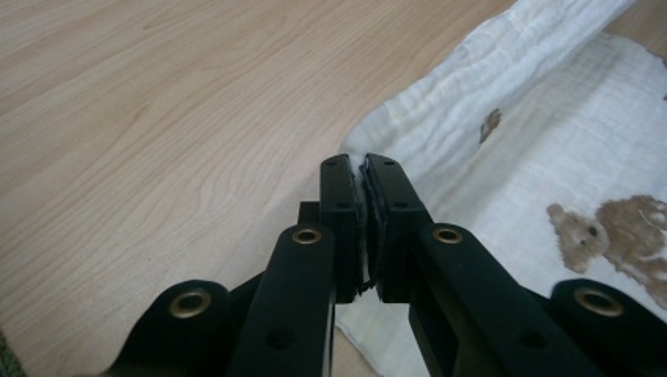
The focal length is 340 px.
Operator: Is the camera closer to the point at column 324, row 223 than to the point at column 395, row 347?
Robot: yes
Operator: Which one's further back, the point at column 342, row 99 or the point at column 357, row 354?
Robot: Looks like the point at column 342, row 99.
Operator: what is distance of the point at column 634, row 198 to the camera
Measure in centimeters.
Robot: The camera is 20 centimetres from the point at column 634, row 198.
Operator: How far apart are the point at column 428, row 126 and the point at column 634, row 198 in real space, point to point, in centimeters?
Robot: Roughly 16 centimetres.
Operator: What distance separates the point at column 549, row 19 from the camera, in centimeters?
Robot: Around 17 centimetres.
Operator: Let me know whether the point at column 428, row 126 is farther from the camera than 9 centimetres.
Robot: yes
